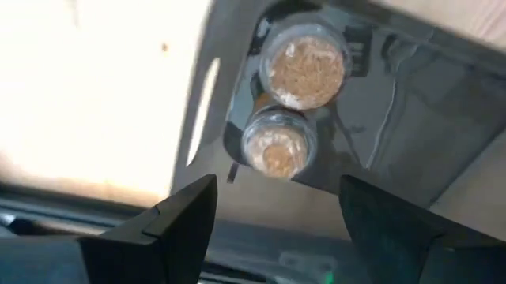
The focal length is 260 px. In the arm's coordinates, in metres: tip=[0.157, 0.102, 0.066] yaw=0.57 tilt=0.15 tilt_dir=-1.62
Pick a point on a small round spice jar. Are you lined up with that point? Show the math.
Small round spice jar: at (304, 61)
Going straight down, the gripper lands at: (279, 168)
Error right in the picture ≈ 0.009 m
Error up in the picture ≈ 0.050 m
Picture right, in the arm's axes = (cos(yaw), sin(yaw)) = (cos(0.57), sin(0.57)) = (0.842, 0.540)
Picture up, in the arm's axes = (-sin(yaw), cos(yaw)) = (-0.540, 0.842)
Move = error right × picture right + error up × picture up = 0.009 × (0.842, 0.540) + 0.050 × (-0.540, 0.842) = (-0.019, 0.047) m
Target = tip + move = (0.157, 0.102) + (-0.019, 0.047) = (0.138, 0.149) m
Length of the move = √((-0.019)² + 0.047²) = 0.051 m
Lined up (within 0.02 m)? 0.051 ≥ 0.02, so no
